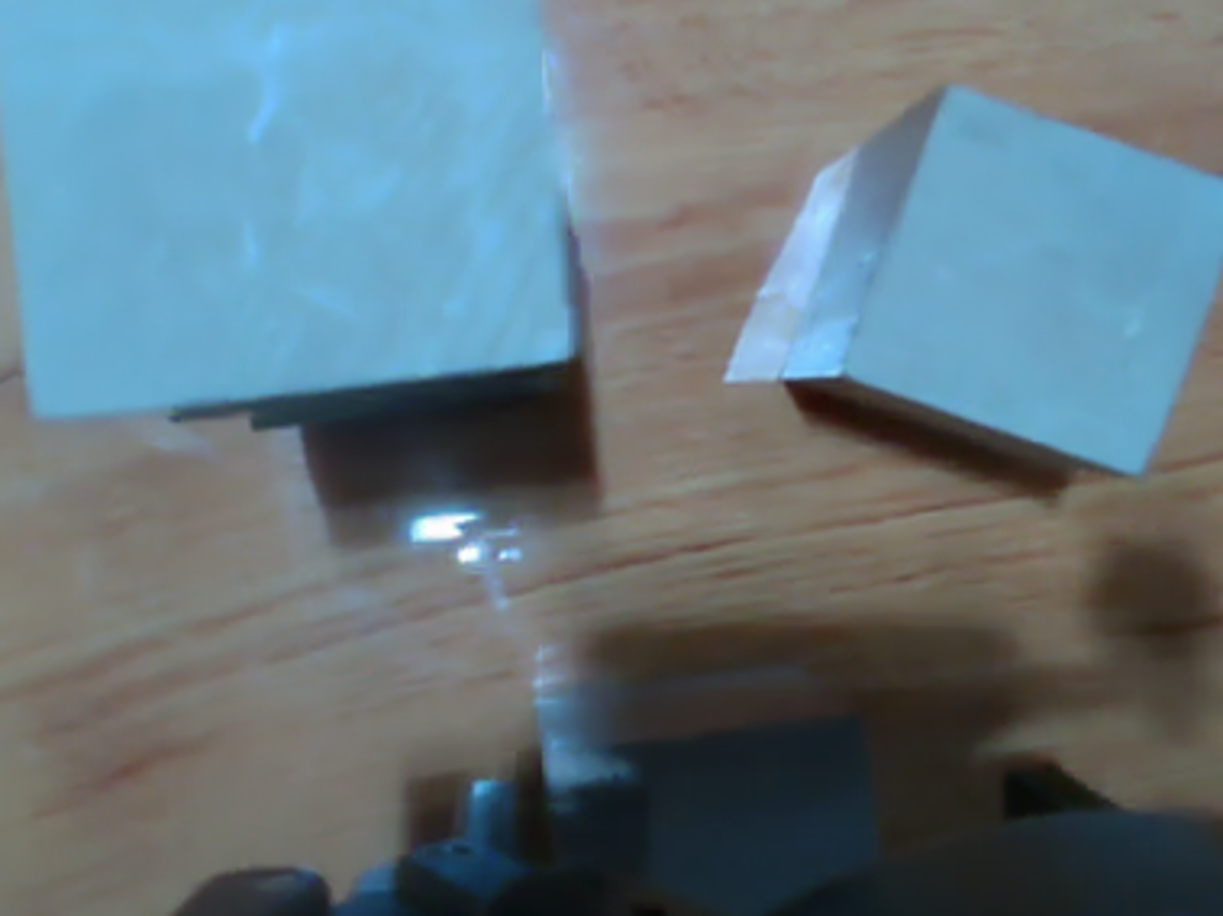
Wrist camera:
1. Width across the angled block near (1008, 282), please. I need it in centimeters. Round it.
Roughly 6 centimeters.
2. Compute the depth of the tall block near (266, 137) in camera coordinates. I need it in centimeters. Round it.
Roughly 15 centimeters.
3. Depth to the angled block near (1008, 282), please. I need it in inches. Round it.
Roughly 11 inches.
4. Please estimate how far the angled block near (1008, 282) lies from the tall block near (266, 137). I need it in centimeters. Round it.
Roughly 17 centimeters.
